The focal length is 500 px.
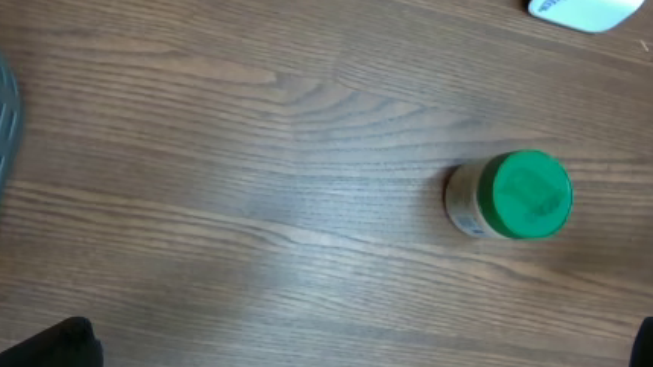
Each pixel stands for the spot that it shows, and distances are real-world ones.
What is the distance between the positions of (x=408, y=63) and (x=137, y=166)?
9.53 inches

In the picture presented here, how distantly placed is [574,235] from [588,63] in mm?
167

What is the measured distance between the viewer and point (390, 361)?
40.9cm

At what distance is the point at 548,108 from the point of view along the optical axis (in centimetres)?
45.4

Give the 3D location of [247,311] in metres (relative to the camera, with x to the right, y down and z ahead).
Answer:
(-0.062, 0.100, 0.392)

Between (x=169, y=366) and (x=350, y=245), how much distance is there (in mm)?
166

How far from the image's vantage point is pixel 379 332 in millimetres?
409

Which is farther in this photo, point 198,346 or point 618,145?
point 618,145

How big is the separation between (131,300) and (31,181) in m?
0.115

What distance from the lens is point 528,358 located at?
0.431 meters

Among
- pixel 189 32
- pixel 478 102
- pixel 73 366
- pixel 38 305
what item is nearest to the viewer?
pixel 73 366

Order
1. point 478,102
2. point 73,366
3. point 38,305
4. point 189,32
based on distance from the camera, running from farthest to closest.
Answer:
point 478,102 > point 189,32 > point 38,305 > point 73,366

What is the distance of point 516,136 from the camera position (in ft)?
1.464

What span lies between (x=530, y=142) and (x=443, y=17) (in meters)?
0.139

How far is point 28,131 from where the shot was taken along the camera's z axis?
0.375 m

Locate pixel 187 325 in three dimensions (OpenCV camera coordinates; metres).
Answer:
(-0.106, 0.108, 0.384)

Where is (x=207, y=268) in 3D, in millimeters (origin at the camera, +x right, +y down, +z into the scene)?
(-92, 66, 389)

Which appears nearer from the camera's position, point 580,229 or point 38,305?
point 38,305

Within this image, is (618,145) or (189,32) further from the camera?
(618,145)

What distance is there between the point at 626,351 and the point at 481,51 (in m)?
0.308

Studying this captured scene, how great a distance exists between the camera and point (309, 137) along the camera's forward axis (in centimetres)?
41.2

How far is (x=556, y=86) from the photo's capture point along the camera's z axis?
0.458 metres

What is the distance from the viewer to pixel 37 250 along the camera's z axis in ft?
1.212
